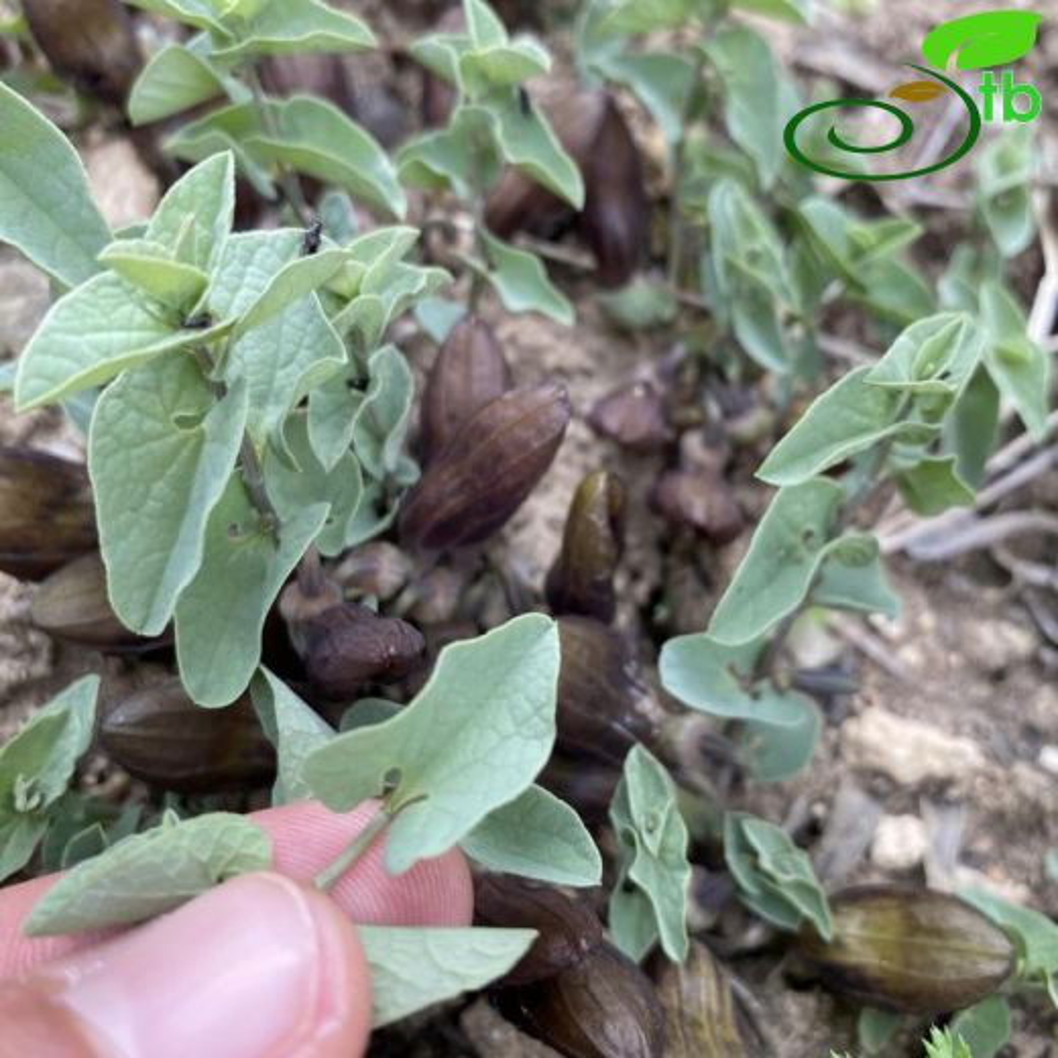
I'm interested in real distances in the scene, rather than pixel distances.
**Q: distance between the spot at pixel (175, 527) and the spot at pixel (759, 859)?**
73mm.

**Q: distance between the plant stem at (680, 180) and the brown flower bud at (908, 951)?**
99mm.

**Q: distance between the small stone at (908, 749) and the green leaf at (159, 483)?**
101mm.

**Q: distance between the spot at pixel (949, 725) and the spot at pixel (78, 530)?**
104mm.

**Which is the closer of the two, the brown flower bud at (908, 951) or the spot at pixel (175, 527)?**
The spot at pixel (175, 527).

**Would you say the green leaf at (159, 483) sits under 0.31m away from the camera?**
Yes.

